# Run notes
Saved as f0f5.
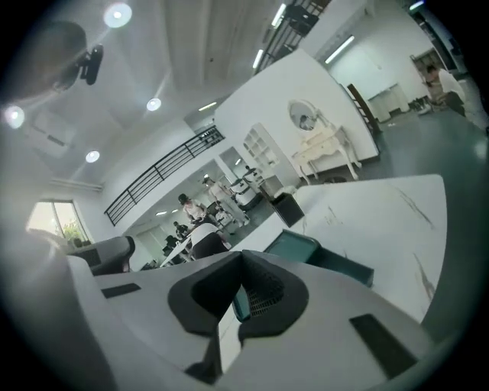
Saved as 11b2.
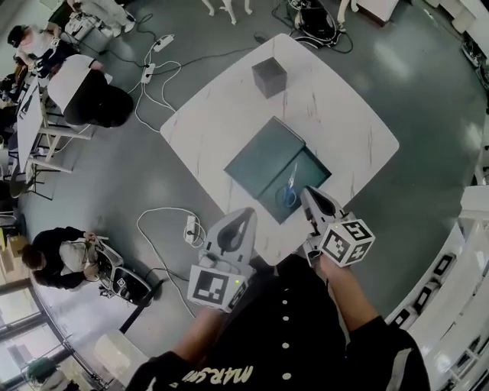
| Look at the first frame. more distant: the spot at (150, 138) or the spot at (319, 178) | the spot at (150, 138) |
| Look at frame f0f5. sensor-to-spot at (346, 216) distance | 0.29 metres |
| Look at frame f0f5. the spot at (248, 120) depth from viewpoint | 2.84 metres |
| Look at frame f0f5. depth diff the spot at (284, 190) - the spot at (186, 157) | -2.26 metres |
